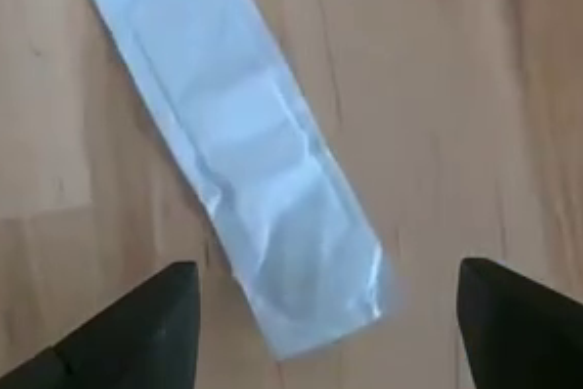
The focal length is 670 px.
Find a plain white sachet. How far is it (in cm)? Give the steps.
Location: (193, 37)
Opposite edges: (180, 166), (303, 102)
Apparent size = sqrt((303 - 180)**2 + (166 - 102)**2) = 139 px
True size ~ 2.8 cm
Depth = focal length * true size / apparent size = 670 * 2.8 / 139 = 13.5 cm
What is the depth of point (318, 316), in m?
0.132
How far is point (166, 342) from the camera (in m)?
0.082
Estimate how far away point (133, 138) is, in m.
0.132
